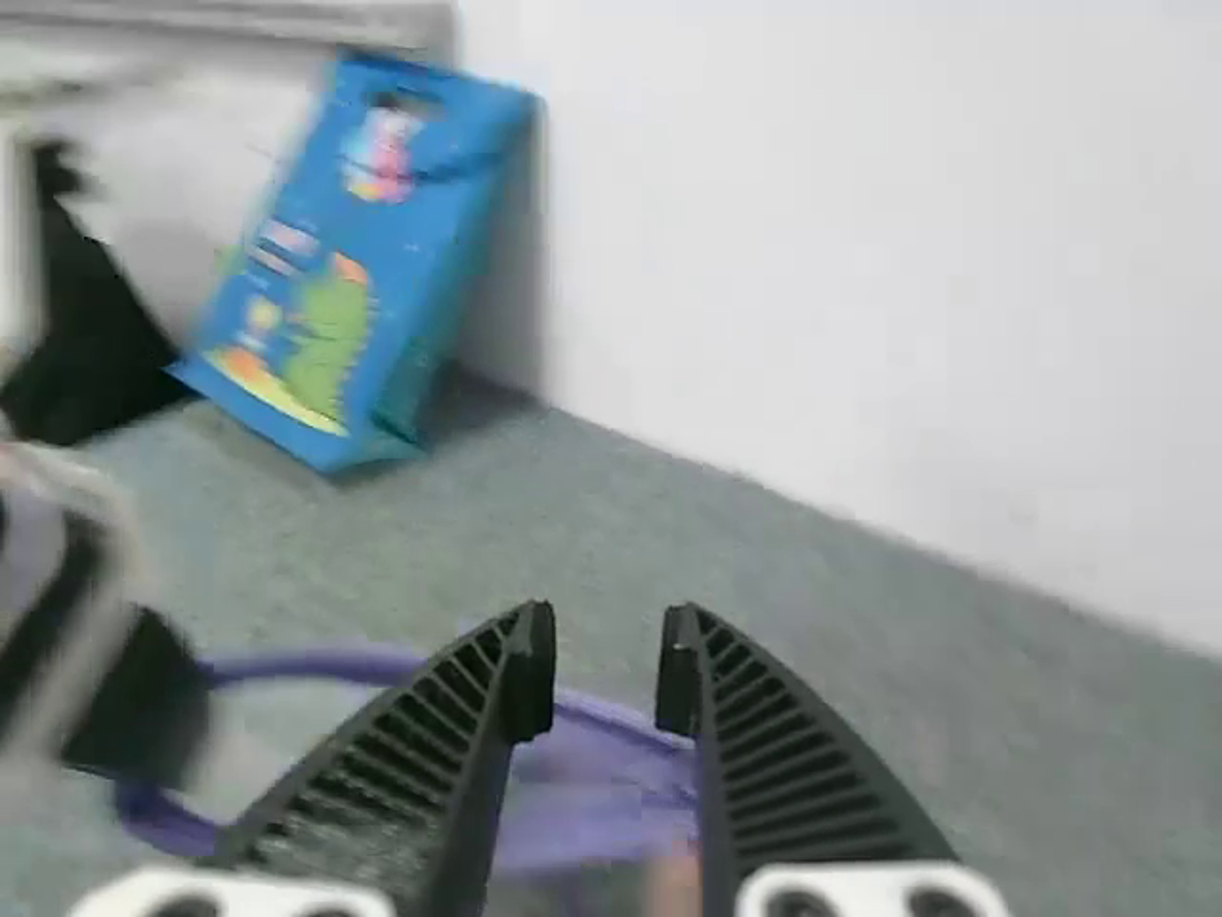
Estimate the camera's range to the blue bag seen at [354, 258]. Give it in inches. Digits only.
21.7
